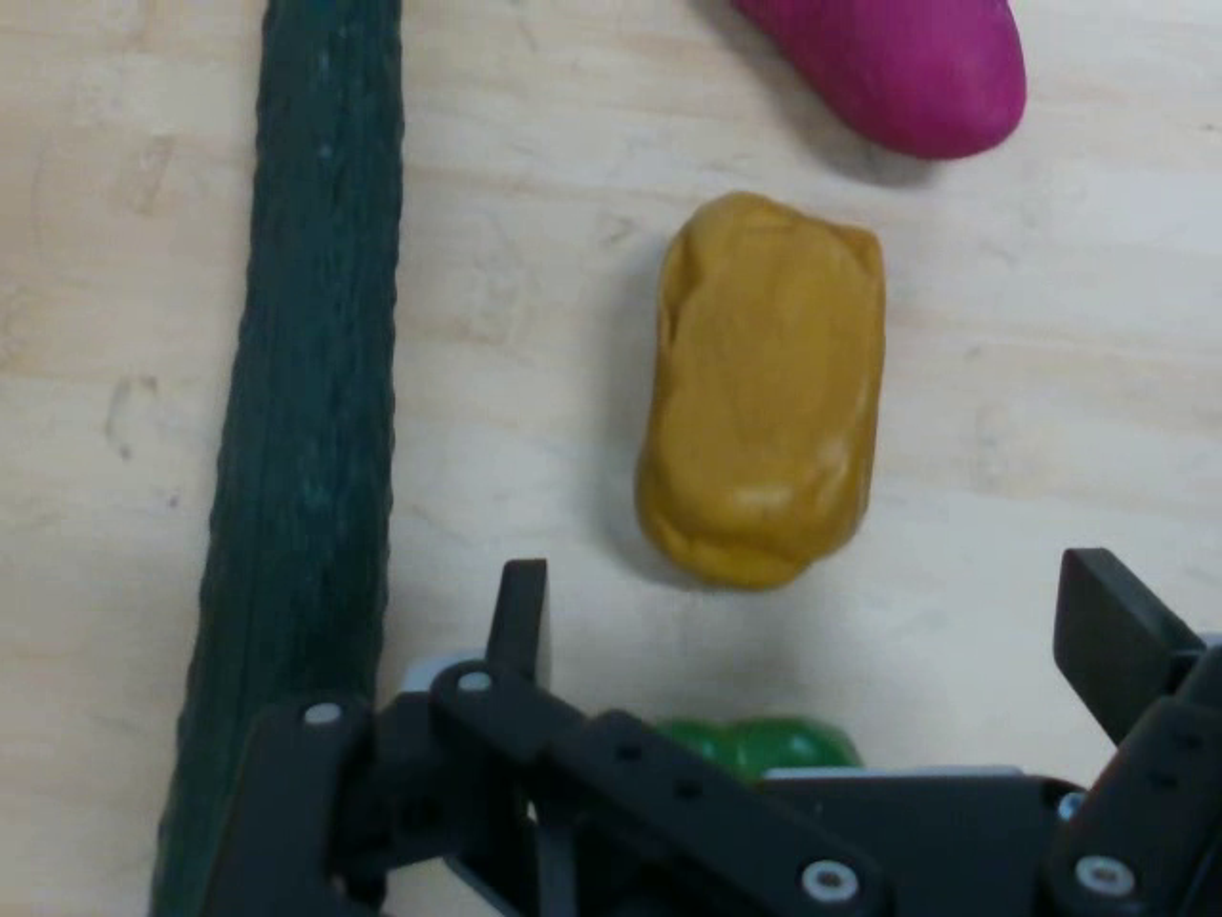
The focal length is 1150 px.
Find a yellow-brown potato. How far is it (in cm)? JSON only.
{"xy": [764, 392], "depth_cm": 24.6}
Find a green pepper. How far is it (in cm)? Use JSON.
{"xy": [755, 742], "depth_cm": 22.2}
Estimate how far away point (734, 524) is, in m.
0.24
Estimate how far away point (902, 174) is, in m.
0.30
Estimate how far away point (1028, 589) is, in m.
0.28
